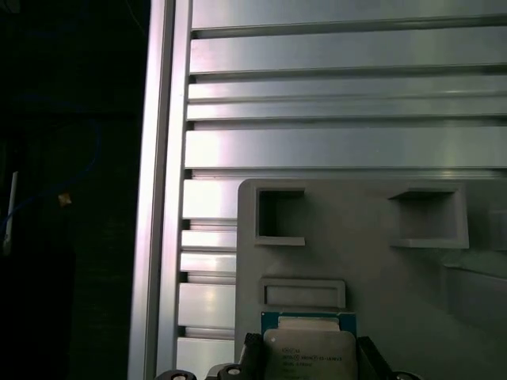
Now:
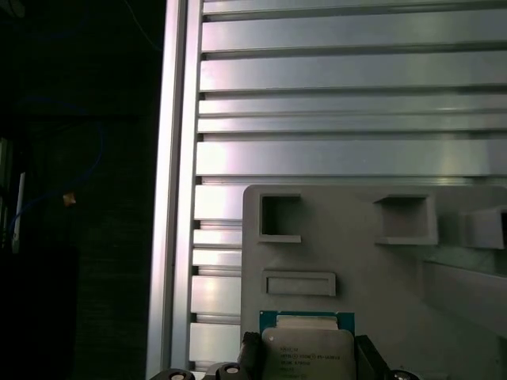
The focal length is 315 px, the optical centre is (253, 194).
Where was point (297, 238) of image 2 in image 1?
[300, 240]
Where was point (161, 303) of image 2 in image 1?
[144, 314]
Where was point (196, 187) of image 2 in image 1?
[185, 181]
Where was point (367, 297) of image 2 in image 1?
[379, 307]
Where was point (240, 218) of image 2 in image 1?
[234, 216]
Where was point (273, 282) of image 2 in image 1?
[272, 291]
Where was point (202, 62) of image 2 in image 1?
[192, 42]
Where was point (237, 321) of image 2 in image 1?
[230, 336]
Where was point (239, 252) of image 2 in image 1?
[233, 256]
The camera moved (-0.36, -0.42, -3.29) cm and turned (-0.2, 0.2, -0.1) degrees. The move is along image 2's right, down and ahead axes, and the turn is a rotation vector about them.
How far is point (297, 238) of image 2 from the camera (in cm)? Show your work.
In image 1: (300, 240)
Lens distortion: small
With the camera's turn undone = (300, 240) rotated by (0.2, -0.2, 0.1) degrees = (299, 239)
Parallax in x = 299 - 297 = 2 px, too small to triangulate
Depth by eye ~ 25.1 cm
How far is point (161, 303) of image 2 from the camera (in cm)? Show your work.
In image 1: (144, 314)
Lens distortion: small
With the camera's turn undone = (144, 314) rotated by (0.2, -0.2, 0.1) degrees = (143, 313)
Parallax in x = 143 - 161 = -18 px
Pixels from centre = 143 - 253 = -110 px
Depth = (focal length * move right - pixels from centre * move ahead) / parallax = (315 * (-0.36) - (-110) * (-3.29)) / (-18) = (-113.4 - 361.9) / (-18) = -475.3 / (-18) = 26.4 cm
